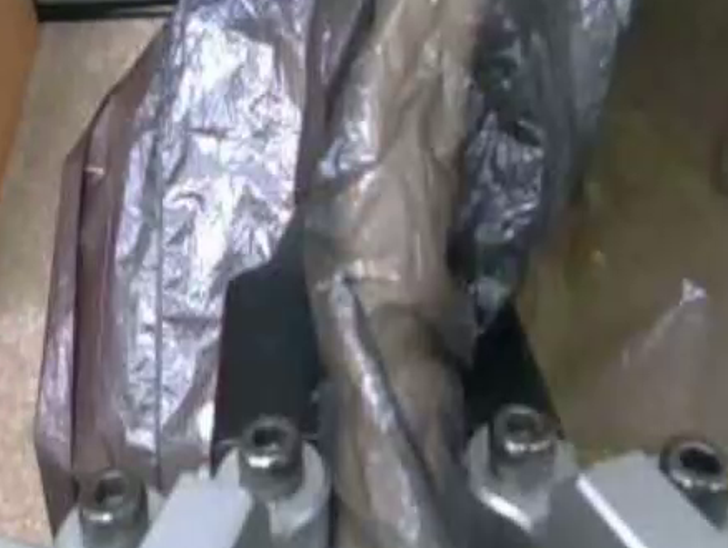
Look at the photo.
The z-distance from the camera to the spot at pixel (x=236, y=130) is 13.9 centimeters.
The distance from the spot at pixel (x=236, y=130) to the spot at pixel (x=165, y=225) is 1.8 centimeters.
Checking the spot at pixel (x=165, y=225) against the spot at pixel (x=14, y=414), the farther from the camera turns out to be the spot at pixel (x=14, y=414).
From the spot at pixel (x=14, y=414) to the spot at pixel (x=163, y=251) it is 45.7 centimeters.
